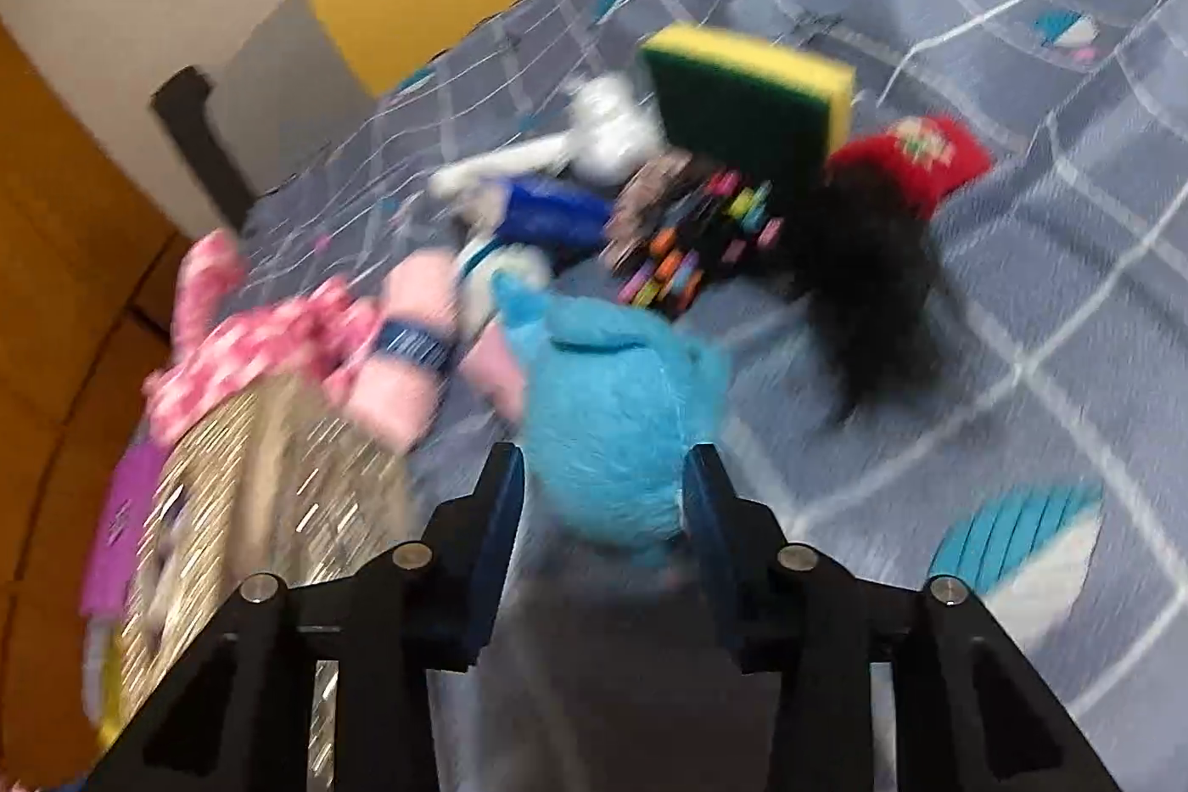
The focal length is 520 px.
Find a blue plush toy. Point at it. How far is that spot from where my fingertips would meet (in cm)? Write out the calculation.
Where the fingertips would meet: at (603, 462), depth ~ 12.9 cm
Blue plush toy: at (625, 393), depth ~ 12.7 cm
Forward = object depth - fingertip depth = 12.7 - 12.9 = -0.2 cm
Right of the fingertips ~ 0.5 cm
Down from the fingertips ~ -1.8 cm
Total distance = sqrt(forward**2 + right**2 + down**2) = sqrt((-0.2)**2 + 0.5**2 + (-1.8)**2) = 1.9 cm
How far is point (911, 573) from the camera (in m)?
0.12
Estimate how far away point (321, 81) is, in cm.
82.7
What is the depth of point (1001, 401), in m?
0.14
